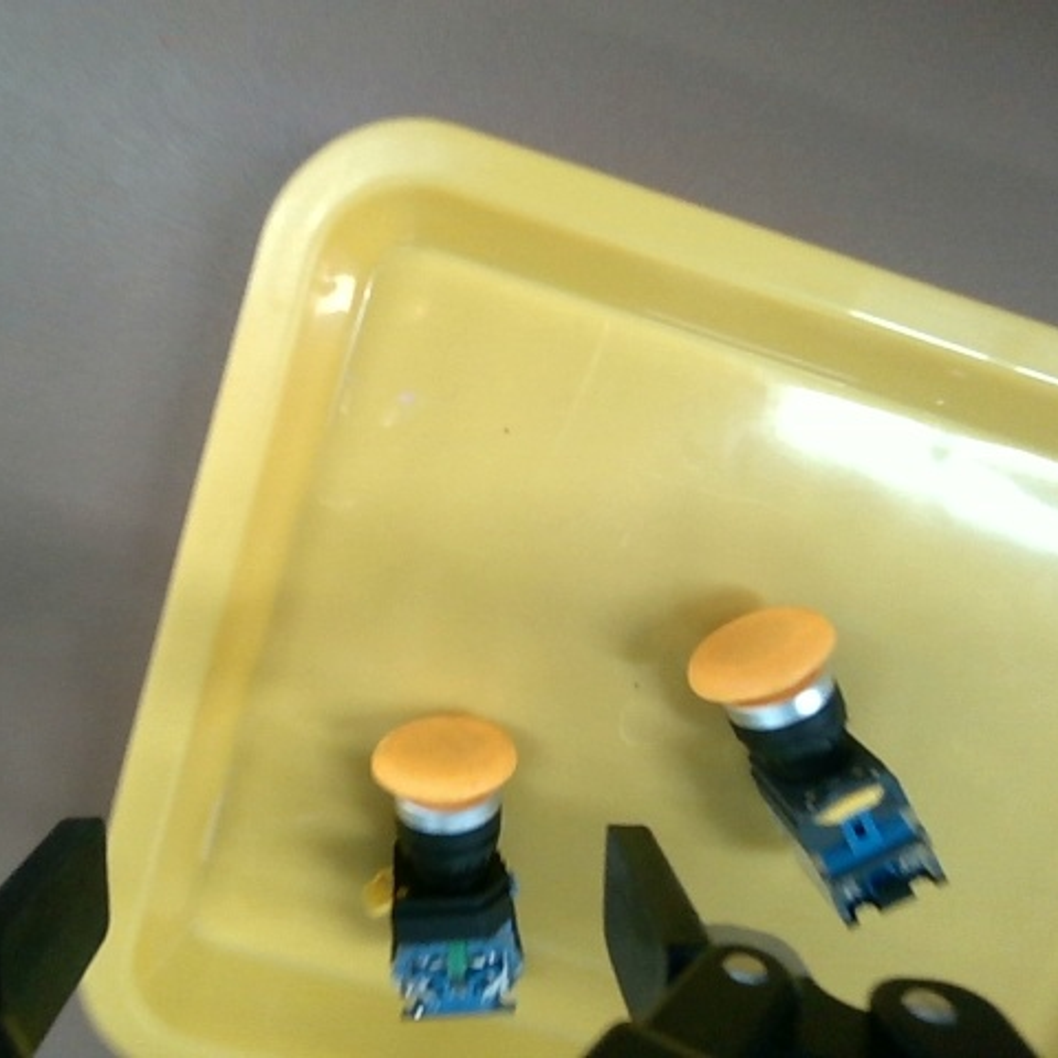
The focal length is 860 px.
To place the yellow tray at (549, 417) at the round yellow-capped button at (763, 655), the robot would have to move it horizontally to the right in the image.
Along the image's vertical axis, the round yellow-capped button is displaced from the yellow tray at (549, 417) in this direction: down.
